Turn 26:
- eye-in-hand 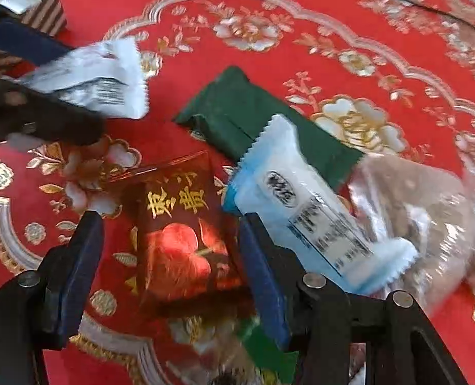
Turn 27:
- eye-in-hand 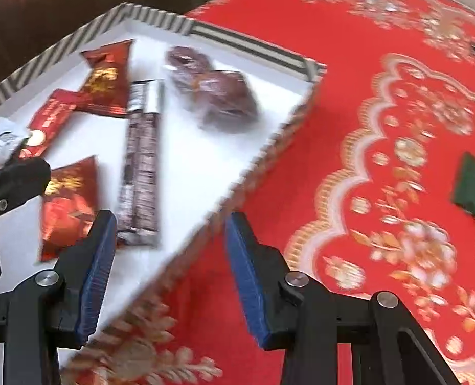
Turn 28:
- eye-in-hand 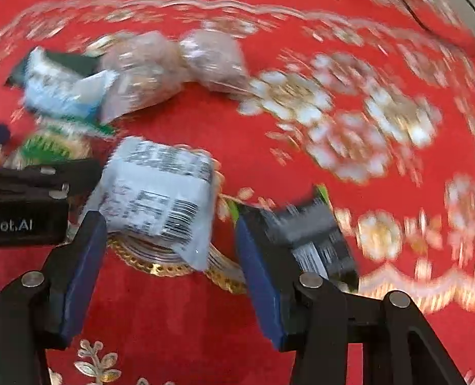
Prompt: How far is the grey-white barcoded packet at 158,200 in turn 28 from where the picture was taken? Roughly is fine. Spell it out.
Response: Fifteen centimetres.

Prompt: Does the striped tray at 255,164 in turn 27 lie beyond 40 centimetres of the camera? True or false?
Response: False.

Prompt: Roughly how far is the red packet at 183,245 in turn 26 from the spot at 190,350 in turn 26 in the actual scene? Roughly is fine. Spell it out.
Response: Five centimetres.

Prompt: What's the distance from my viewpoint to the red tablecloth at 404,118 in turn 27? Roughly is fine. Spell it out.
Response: Twenty-four centimetres.

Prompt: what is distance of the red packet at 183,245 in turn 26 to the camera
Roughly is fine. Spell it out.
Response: Twelve centimetres.

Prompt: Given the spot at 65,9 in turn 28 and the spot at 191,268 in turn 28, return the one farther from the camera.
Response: The spot at 65,9 in turn 28.

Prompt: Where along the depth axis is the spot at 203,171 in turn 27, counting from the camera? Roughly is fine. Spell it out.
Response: Twenty-one centimetres.

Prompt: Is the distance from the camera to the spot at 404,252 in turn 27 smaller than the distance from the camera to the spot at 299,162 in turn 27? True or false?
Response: True.

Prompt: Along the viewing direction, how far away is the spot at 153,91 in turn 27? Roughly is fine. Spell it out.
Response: Twenty-three centimetres.

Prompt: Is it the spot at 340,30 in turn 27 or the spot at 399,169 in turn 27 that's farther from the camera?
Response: The spot at 340,30 in turn 27.

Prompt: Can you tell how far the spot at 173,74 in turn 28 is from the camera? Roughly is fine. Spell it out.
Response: Nineteen centimetres.

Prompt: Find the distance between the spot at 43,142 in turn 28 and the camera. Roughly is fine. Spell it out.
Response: Sixteen centimetres.

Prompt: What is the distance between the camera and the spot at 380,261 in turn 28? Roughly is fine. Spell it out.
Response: Sixteen centimetres.

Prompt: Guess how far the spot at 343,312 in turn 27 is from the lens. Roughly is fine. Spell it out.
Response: Eight centimetres.

